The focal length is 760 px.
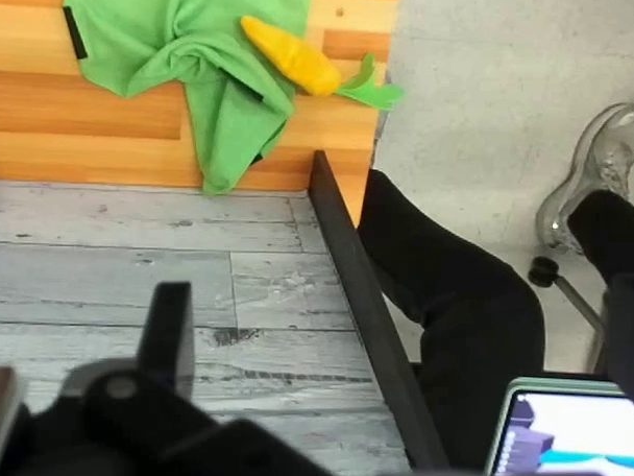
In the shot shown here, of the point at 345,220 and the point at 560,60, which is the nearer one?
the point at 345,220

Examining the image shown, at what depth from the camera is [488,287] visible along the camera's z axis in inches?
32.06

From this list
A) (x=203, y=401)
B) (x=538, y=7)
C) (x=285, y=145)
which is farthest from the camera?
(x=538, y=7)

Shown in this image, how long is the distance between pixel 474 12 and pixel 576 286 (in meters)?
0.56

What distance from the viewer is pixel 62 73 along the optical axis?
68.4 cm

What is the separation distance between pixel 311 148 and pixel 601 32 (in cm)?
77.4

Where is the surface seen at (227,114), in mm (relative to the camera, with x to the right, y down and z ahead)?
(-77, -107, 657)

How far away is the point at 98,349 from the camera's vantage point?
0.52m

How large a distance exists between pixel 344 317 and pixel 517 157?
89.5cm

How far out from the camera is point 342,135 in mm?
736

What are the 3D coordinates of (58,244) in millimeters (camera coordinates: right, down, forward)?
(-217, 6, 632)

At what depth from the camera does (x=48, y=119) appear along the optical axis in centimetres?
70.1

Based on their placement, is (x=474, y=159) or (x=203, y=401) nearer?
(x=203, y=401)

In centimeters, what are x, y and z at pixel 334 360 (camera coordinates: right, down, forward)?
(1.1, 8.5, 53.2)

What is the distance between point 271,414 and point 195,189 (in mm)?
328

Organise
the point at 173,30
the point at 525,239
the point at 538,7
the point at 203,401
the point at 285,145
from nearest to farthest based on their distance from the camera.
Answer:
the point at 203,401 < the point at 173,30 < the point at 285,145 < the point at 538,7 < the point at 525,239

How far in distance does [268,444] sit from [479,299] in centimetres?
73.0

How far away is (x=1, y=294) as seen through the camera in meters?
0.56

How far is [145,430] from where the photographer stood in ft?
0.34

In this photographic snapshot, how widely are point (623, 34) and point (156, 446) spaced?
4.471ft

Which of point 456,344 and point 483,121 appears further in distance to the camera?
point 483,121

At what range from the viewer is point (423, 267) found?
2.757ft

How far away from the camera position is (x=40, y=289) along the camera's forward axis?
572 millimetres
